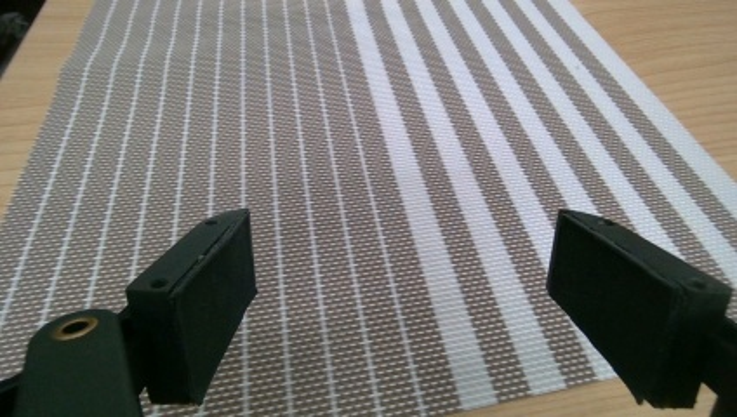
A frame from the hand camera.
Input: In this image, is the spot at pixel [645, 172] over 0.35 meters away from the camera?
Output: no
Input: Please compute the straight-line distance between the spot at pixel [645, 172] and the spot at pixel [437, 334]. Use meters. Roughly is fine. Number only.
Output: 0.13
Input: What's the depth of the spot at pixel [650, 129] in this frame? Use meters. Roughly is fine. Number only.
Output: 0.18
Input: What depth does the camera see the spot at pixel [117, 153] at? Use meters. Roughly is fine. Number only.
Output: 0.16
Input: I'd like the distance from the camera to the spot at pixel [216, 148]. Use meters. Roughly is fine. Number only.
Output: 0.16
